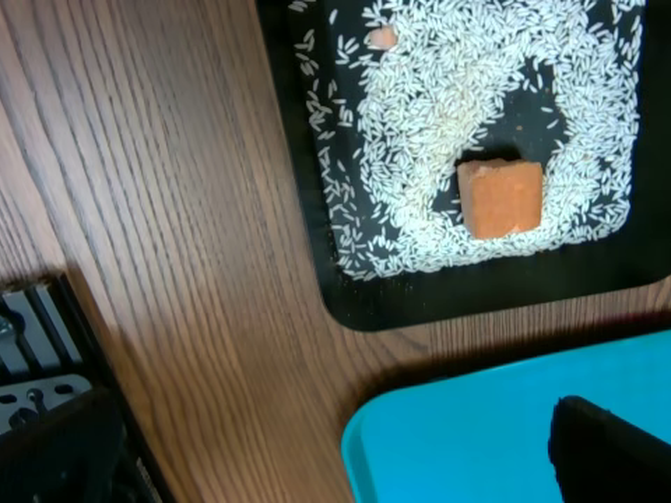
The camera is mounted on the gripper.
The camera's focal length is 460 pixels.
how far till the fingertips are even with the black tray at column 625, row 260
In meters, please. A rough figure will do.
0.16
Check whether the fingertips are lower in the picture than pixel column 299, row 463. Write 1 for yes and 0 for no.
0
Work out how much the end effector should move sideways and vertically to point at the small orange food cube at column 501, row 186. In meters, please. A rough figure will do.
right 0.08 / up 0.00
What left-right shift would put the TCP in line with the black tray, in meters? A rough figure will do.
right 0.17
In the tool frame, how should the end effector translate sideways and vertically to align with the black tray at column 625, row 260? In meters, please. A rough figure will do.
right 0.17 / down 0.05
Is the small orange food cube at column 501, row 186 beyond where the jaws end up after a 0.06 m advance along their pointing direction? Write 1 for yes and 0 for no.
1
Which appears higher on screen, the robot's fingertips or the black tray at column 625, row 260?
the black tray at column 625, row 260
